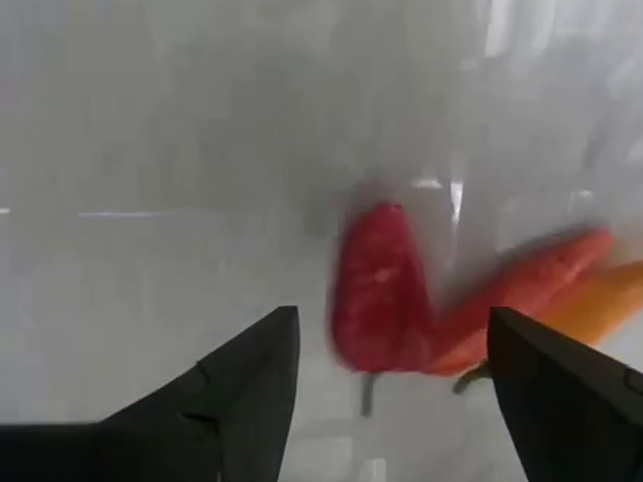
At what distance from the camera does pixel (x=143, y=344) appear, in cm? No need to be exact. Roughly 14 cm from the viewpoint.
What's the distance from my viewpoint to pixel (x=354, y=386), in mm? 135 mm from the camera.
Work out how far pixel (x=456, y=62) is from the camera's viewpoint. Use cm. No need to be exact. It's 9 cm away.
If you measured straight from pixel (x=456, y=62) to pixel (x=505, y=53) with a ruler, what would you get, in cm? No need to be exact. ~1 cm
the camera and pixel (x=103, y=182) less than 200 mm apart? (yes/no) yes
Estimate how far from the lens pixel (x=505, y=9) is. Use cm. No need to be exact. That's 8 cm.
